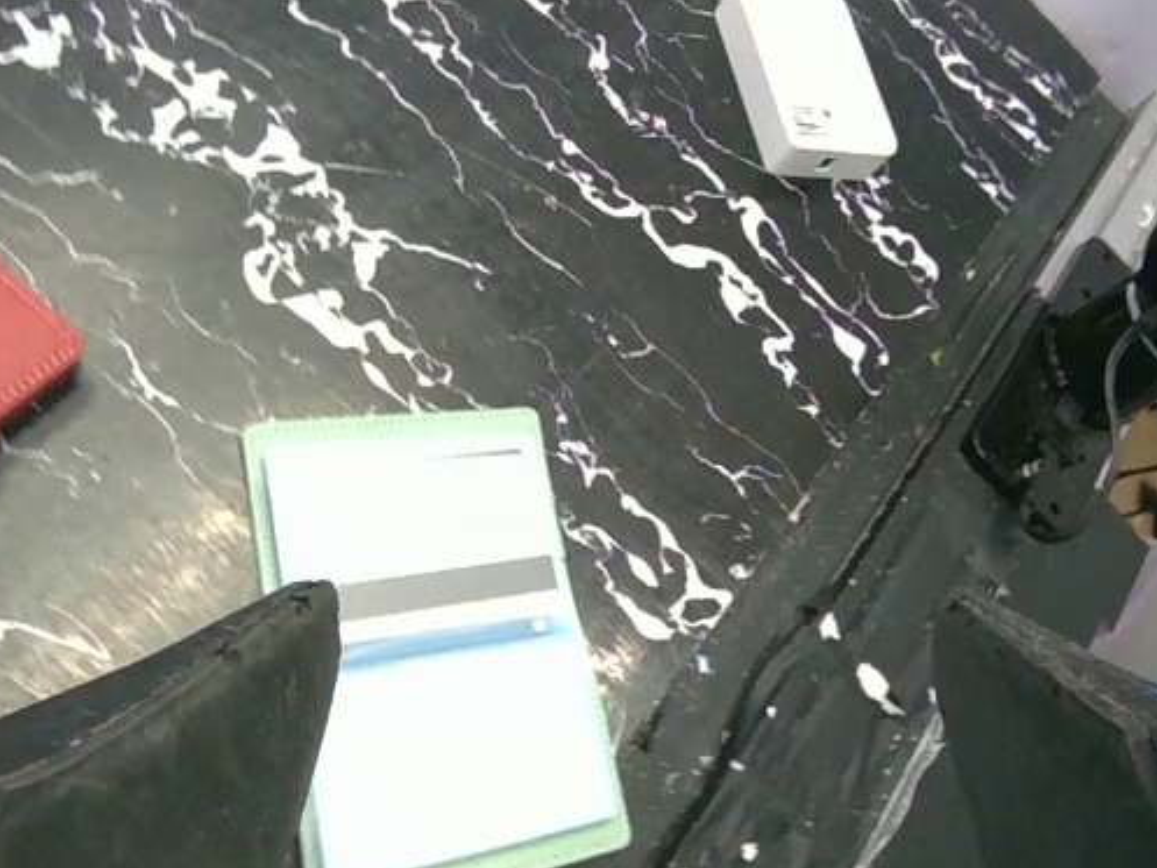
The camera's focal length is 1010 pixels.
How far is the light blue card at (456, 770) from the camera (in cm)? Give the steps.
Actual size ≈ 6.3 cm
Edges: (429, 656), (476, 855)
Size in pixels = √((476 - 429)² + (855 - 656)²) = 204 px
Depth = focal length × actual size / size in pixels = 1010 × 6.3 / 204 = 31.2 cm
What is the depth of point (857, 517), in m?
0.44
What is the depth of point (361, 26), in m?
0.41
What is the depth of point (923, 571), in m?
0.45
